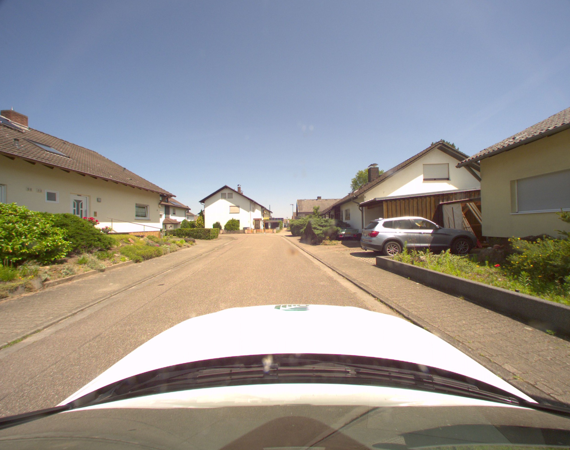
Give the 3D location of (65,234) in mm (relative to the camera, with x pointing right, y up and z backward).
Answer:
(-7804, -385, -7438)

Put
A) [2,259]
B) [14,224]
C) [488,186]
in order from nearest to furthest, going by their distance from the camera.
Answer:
[2,259] → [14,224] → [488,186]

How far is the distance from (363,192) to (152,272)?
42.9ft

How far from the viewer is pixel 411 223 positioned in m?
9.01

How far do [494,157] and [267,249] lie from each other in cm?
1147

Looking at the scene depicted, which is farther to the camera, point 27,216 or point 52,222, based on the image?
point 52,222

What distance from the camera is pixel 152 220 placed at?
1683 centimetres

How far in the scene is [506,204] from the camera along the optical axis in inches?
314

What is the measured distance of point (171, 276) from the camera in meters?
6.93

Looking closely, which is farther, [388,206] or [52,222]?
[388,206]

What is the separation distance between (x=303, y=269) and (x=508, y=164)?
27.8 ft

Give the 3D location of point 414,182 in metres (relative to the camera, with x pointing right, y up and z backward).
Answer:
(9.02, 2.90, -15.37)

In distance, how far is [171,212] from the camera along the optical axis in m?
50.3

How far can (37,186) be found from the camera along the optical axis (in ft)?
30.4

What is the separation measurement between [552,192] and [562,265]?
4.63 metres

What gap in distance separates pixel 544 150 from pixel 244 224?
1567 inches

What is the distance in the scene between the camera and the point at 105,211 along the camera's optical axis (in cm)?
1265

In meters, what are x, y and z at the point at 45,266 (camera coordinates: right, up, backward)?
(-7.17, -1.25, -6.29)

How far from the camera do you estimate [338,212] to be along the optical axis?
2496 cm

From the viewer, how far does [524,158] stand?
7.35 m

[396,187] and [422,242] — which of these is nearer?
[422,242]

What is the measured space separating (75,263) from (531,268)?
1231 centimetres

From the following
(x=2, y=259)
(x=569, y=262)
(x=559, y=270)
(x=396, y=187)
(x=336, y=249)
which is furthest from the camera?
(x=396, y=187)
